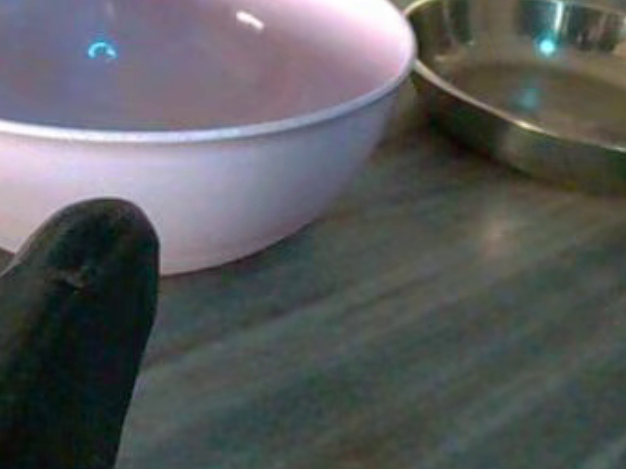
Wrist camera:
Input: Can you see whether the steel plate seen at x=599, y=96 or the surface at x=541, y=346 is farther from the camera? Use a full sentence.
Output: Given the steel plate seen at x=599, y=96 and the surface at x=541, y=346, the farther one from the lens is the steel plate seen at x=599, y=96.
Input: At what distance from the camera does the bowl seen at x=120, y=76 appear? Use centimetres. Use a full sentence.
Output: The distance from the camera to the bowl seen at x=120, y=76 is 25.0 centimetres.
Input: How far is the surface at x=150, y=84 from me, looking through this camera? Use centimetres. Use a full sentence.
Output: The camera sees the surface at x=150, y=84 at a depth of 25.1 centimetres.
Input: Give the depth of the surface at x=106, y=78 relative to the camera. Use centimetres. Use a full sentence.
Output: Seen from the camera, the surface at x=106, y=78 lies at a depth of 24.8 centimetres.
Input: For my depth test, please say which of the surface at x=349, y=277 and the surface at x=580, y=220 is the farther object. Use a full sentence.
Output: Comparing the surface at x=349, y=277 with the surface at x=580, y=220, the object at greater depth is the surface at x=580, y=220.
Input: Is the surface at x=445, y=340 located more distant from the camera compared to the surface at x=37, y=48? Reply YES or NO.
Output: NO
